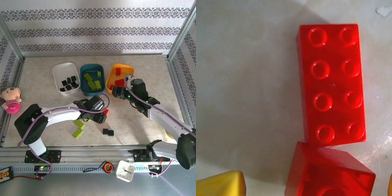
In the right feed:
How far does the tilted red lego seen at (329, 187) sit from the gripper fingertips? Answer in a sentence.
Measured at the fingertips, my distance to the tilted red lego seen at (329, 187) is 0.006 m.
